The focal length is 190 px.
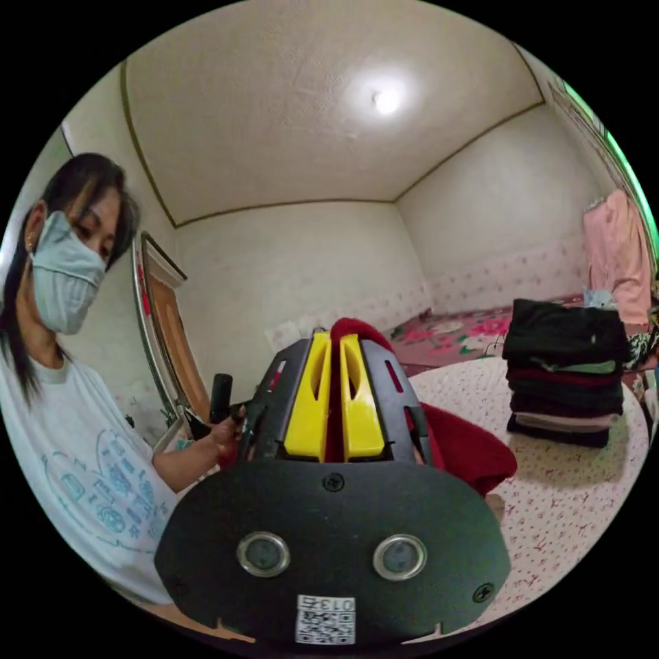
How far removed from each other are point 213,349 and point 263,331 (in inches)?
24.92

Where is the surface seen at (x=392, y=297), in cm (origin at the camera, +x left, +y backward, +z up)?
(-95.0, -280.8, 58.8)

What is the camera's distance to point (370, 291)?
105.32 inches

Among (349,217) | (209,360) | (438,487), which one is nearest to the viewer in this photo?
(438,487)

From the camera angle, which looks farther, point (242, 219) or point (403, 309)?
point (403, 309)

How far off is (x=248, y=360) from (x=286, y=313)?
72.3 cm

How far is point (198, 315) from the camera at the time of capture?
1963 mm

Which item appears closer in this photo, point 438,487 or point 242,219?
point 438,487

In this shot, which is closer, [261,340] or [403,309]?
[261,340]

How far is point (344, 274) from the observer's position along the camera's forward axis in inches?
100.35

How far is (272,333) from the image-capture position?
7.325 ft

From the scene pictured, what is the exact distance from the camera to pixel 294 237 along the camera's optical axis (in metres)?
2.330

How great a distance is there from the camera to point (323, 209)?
2474 mm

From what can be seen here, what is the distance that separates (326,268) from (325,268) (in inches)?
0.51

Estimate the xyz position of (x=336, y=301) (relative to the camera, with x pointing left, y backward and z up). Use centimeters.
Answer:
(-8.1, -250.4, 46.3)

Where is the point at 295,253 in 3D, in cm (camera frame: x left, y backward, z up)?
(45.2, -233.4, 106.4)

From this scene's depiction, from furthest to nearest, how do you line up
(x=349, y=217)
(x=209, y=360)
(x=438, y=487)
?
1. (x=349, y=217)
2. (x=209, y=360)
3. (x=438, y=487)

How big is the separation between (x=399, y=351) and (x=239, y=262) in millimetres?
2135

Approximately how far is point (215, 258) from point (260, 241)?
59.7cm

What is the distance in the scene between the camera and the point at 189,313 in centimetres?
192.7

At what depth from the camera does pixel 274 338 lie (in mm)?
2239

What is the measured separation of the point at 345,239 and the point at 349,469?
9.528 feet

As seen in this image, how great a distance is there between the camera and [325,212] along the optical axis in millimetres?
2481
